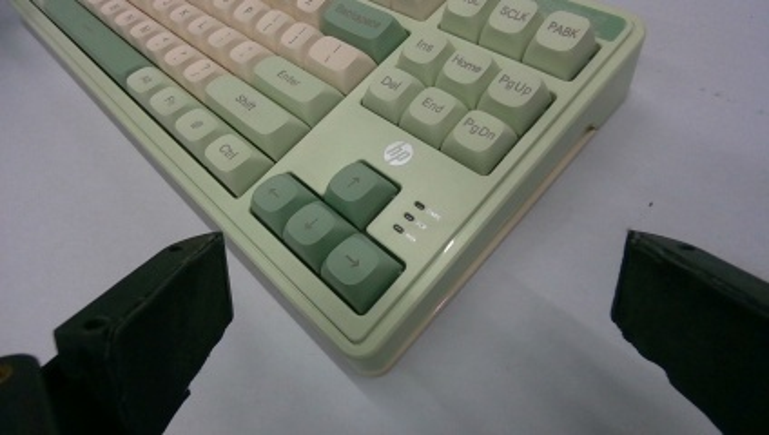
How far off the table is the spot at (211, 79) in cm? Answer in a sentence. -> It's 2.9 cm up.
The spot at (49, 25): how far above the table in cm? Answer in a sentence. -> It's 2.3 cm up.
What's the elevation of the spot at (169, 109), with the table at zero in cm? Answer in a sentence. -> It's 2.8 cm up.
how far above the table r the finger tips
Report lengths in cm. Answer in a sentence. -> I'd estimate 2.9 cm.
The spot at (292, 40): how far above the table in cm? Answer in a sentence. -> It's 3.1 cm up.
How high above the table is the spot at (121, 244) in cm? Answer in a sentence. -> It's 0.0 cm up.
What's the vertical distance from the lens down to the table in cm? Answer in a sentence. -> It's 12.9 cm up.
